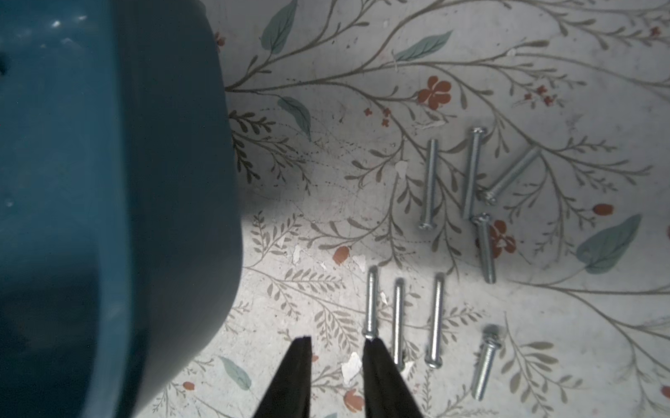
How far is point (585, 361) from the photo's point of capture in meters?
0.141

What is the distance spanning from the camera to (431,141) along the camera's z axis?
139 millimetres

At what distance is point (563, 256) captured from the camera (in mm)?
137

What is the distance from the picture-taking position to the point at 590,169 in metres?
0.130

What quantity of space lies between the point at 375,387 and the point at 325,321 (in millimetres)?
95

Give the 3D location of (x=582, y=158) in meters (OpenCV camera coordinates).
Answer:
(0.119, -0.023, 0.130)

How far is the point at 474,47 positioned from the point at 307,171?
0.104 meters

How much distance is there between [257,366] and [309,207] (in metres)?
0.098

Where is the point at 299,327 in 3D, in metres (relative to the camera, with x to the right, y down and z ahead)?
(-0.021, 0.064, 0.170)

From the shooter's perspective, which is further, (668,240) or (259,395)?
(259,395)

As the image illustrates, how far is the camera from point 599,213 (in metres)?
0.132

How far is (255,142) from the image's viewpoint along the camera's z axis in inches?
6.38

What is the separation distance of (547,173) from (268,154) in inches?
5.73

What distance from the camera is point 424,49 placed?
5.45 inches

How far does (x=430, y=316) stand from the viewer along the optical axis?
0.154 m

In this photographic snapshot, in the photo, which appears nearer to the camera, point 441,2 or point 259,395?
point 441,2

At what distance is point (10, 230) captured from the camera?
0.174 meters

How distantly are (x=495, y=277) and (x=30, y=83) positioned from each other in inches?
10.59

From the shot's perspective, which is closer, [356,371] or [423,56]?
[423,56]

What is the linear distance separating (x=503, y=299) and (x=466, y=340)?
28 millimetres

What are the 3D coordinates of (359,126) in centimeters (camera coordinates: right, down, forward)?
(1.3, -4.2, 15.0)
